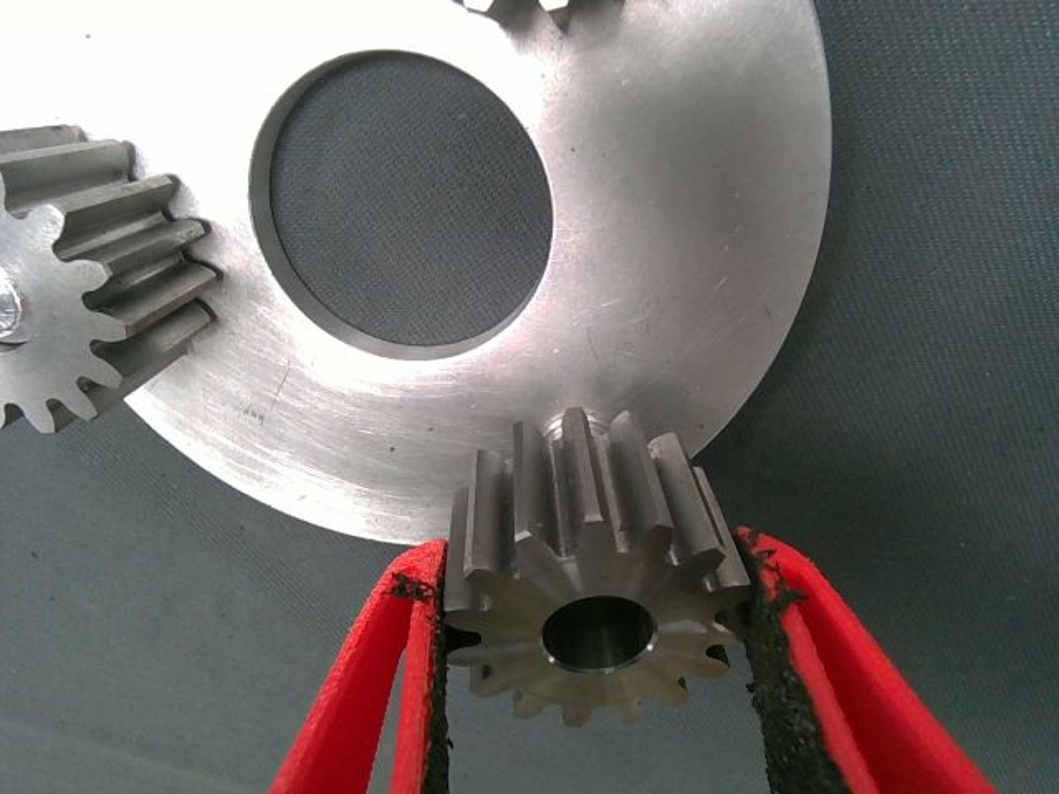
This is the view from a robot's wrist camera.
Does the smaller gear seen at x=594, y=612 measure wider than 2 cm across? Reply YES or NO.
YES
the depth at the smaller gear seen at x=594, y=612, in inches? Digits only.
3.6
